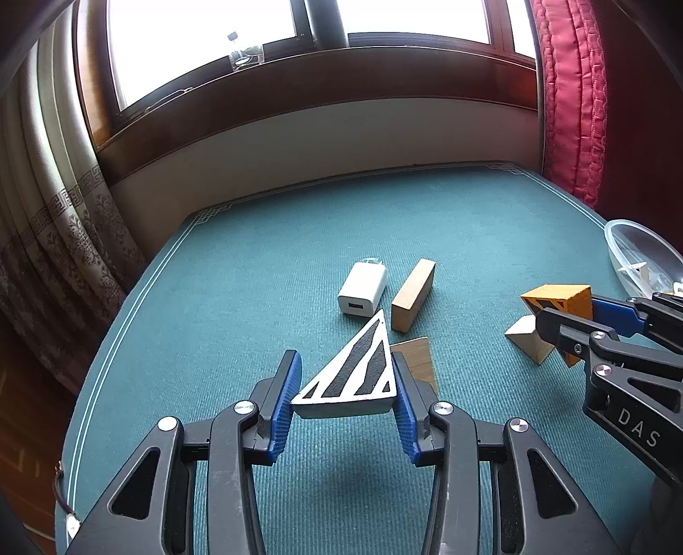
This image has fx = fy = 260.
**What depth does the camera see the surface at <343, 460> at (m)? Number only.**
0.128

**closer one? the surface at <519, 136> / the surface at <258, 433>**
surface at <258, 433>

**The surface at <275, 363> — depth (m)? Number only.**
0.188

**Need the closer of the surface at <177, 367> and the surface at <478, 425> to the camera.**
surface at <478, 425>

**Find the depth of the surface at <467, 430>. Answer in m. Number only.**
0.064

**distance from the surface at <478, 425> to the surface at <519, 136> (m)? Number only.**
0.666

